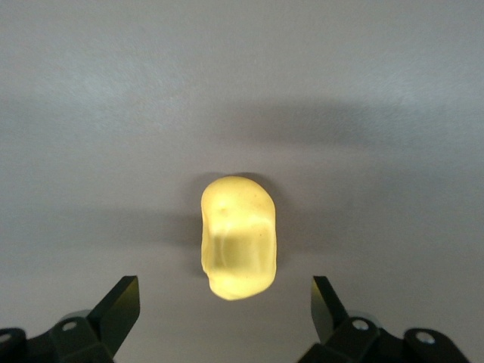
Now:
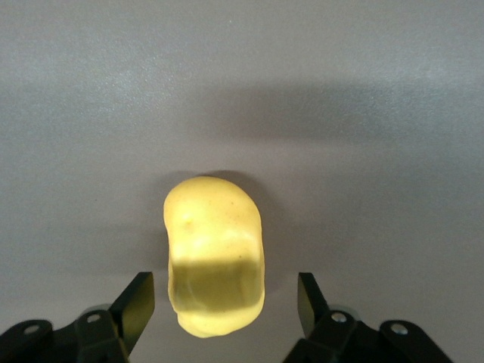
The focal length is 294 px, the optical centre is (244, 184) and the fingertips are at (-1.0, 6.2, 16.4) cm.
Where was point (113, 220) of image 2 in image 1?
[158, 208]
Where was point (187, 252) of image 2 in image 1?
[222, 230]
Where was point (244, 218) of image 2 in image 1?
[264, 206]
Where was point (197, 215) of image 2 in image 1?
[230, 204]
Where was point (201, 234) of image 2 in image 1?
[233, 217]
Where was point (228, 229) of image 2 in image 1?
[253, 214]
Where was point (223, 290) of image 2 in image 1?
[246, 261]
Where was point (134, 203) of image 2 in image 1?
[175, 196]
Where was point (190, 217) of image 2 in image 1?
[225, 205]
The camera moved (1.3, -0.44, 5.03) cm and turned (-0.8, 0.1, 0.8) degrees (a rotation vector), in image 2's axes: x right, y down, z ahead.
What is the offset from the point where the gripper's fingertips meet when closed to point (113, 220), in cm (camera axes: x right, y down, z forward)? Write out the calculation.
In image 1: (158, 208)
Lens distortion: small
With the camera's turn undone = (158, 208) rotated by (0.8, -0.1, -0.8) degrees = (158, 205)
Disparity in x = 158 − 113 = 45 px
Pixels from centre = 158 − 244 = -86 px
Depth = (focal length × move right − pixels from centre × move ahead) ÷ disparity = (294 × 1.3 − (-86) × 5.03) ÷ 45 = (382.2 − (-432.58)) ÷ 45 = 814.78 ÷ 45 = 18.1 cm
Right of the camera = (x − centre x) × depth ÷ focal length = (113 − 244) × 18.1 ÷ 294 = -8.1 cm
Down from the camera = (y − centre y) × depth ÷ focal length = (220 − 184) × 18.1 ÷ 294 = 2.2 cm
From the fingertips = (right, down, depth) − fingertips = (-8.1, 2.2, 18.1) − (-1.0, 6.2, 16.4) = (-7.1, -4.0, 1.7) cm
Would the fingertips close on that exact spot? no
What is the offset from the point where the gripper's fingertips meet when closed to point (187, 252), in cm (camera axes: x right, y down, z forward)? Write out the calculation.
In image 1: (222, 230)
Lens distortion: small
With the camera's turn undone = (222, 230) rotated by (0.8, -0.1, -0.8) degrees = (222, 226)
Disparity in x = 222 − 187 = 35 px
Pixels from centre = 222 − 244 = -22 px
Depth = (focal length × move right − pixels from centre × move ahead) ÷ disparity = (294 × 1.3 − (-22) × 5.03) ÷ 35 = (382.2 − (-110.66)) ÷ 35 = 492.86 ÷ 35 = 14.1 cm
Right of the camera = (x − centre x) × depth ÷ focal length = (187 − 244) × 14.1 ÷ 294 = -2.7 cm
Down from the camera = (y − centre y) × depth ÷ focal length = (252 − 184) × 14.1 ÷ 294 = 3.3 cm
From the fingertips = (right, down, depth) − fingertips = (-2.7, 3.3, 14.1) − (-1.0, 6.2, 16.4) = (-1.7, -2.9, -2.3) cm
Would the fingertips close on that exact spot? no
